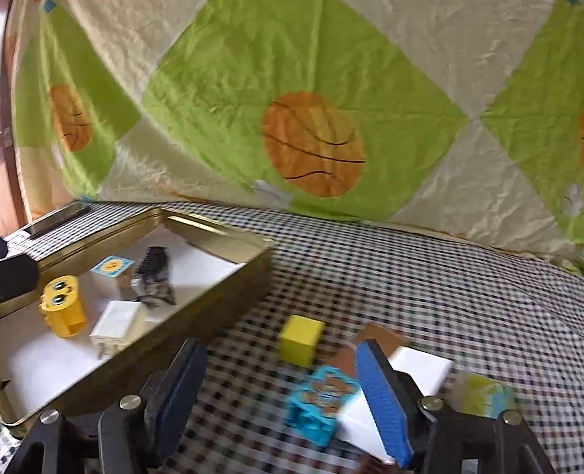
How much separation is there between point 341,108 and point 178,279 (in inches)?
12.48

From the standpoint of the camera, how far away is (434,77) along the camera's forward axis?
0.35 metres

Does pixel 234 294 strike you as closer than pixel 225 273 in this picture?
Yes

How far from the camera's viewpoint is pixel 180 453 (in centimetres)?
13.7

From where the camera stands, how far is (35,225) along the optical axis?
0.43m

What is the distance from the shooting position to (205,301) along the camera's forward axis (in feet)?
0.70

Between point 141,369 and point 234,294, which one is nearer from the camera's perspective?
point 141,369

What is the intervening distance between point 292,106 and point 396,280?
28.1 cm

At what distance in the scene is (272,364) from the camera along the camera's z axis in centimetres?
21.7

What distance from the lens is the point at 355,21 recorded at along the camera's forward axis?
33.5 centimetres

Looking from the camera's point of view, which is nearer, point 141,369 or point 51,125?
point 141,369

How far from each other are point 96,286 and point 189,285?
113 mm

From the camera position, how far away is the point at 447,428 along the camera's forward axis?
5.9 cm

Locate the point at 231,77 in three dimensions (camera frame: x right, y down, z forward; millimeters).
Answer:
(-89, -246, 398)

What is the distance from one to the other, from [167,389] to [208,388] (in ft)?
0.43

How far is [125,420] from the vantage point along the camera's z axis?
5.8 cm

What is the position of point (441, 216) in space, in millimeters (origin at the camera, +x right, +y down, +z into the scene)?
(241, -37, 433)

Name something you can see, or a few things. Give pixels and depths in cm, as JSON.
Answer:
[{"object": "yellow cube", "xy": [300, 339], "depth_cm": 20.9}, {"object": "yellow face block", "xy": [61, 305], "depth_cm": 19.7}, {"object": "desk", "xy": [444, 283], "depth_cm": 34.1}]
